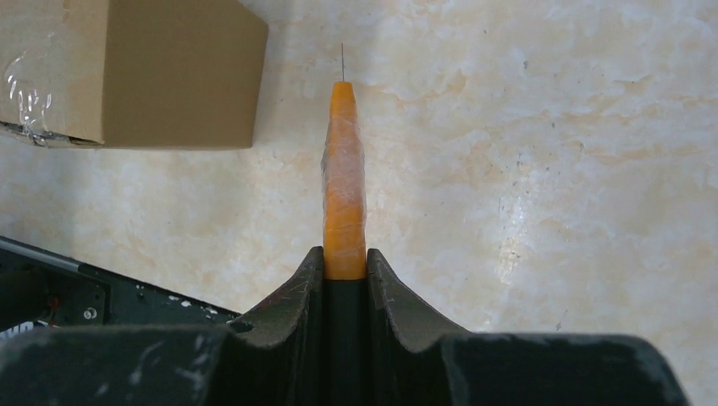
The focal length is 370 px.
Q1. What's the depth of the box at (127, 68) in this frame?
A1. Approximately 202mm.

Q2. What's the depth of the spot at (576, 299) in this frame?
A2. Approximately 328mm.

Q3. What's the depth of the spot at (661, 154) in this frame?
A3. Approximately 298mm.

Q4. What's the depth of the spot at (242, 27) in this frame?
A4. Approximately 303mm.

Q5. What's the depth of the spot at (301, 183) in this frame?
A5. Approximately 363mm.

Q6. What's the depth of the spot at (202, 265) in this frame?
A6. Approximately 400mm.

